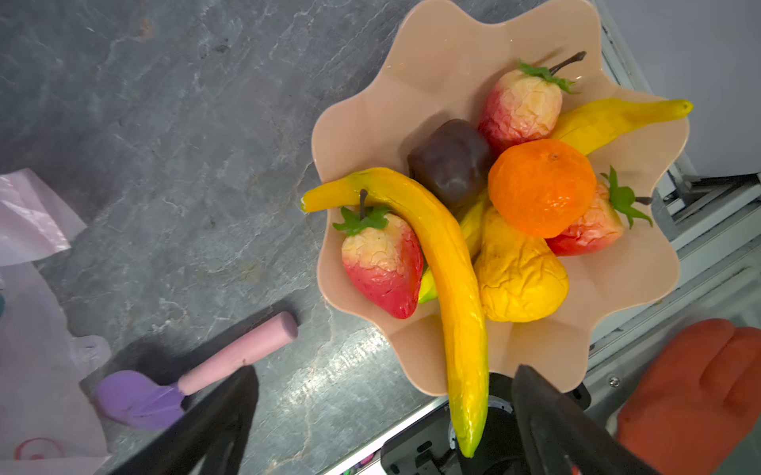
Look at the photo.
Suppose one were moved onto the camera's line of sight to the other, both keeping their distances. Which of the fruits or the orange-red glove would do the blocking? The fruits.
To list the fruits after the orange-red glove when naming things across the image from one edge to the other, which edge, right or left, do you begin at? Right.
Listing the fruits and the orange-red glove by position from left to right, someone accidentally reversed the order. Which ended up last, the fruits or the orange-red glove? The fruits.
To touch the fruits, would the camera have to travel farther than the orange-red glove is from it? No.
